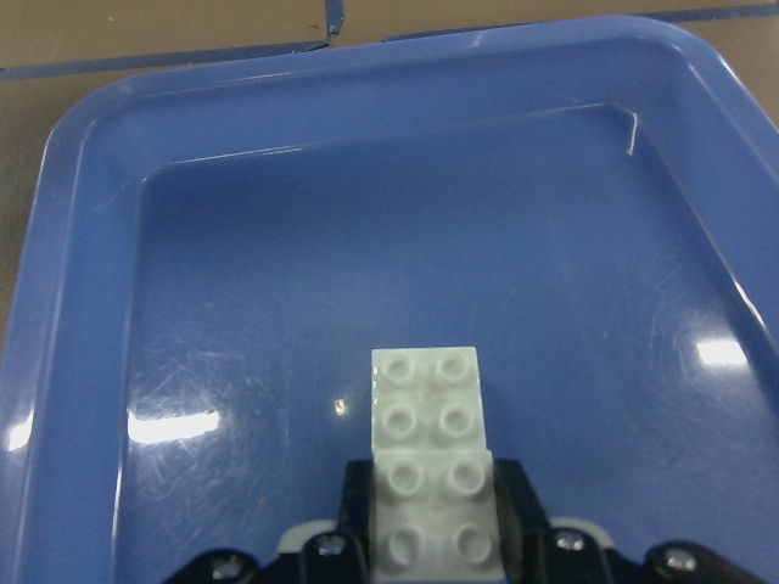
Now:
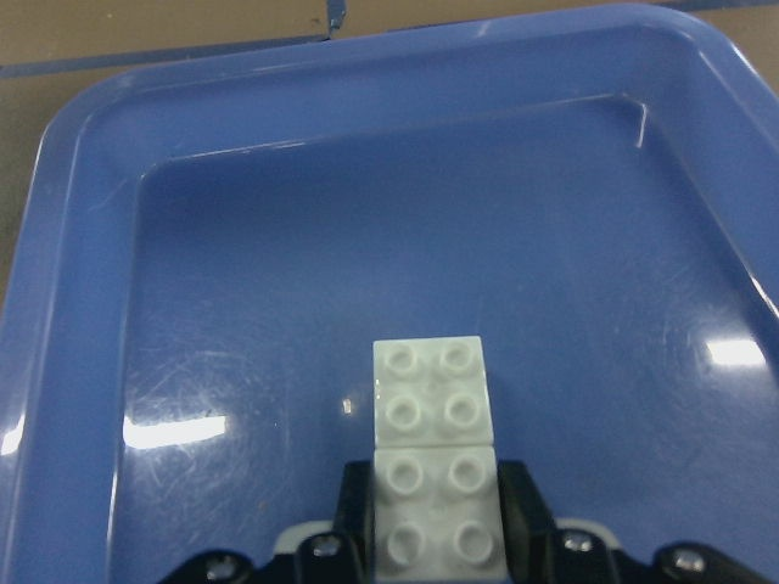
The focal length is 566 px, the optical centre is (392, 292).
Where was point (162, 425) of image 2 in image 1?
[165, 423]
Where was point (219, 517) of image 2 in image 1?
[221, 513]
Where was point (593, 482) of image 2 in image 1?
[581, 481]
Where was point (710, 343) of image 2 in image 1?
[695, 347]
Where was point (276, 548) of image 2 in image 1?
[281, 546]
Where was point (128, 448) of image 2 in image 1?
[132, 446]
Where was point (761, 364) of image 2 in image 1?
[743, 367]
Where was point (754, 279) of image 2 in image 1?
[737, 284]
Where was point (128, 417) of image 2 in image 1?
[132, 416]
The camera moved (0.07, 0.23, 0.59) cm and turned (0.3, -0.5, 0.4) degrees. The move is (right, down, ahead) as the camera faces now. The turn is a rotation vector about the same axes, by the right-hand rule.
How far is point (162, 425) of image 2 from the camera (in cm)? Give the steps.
Same point in image 1: (165, 423)
Lens distortion: small
Without the rotation = (165, 423) rotated by (-0.3, 0.5, -0.4) degrees = (171, 427)
Parallax in x = 171 − 162 = 9 px, too small to triangulate
Depth ≈ 17.7 cm
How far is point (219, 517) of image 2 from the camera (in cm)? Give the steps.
Same point in image 1: (221, 513)
Lens distortion: small
Without the rotation = (221, 513) rotated by (-0.3, 0.5, -0.4) degrees = (228, 517)
Parallax in x = 228 − 219 = 9 px, too small to triangulate
Depth ≈ 16.2 cm
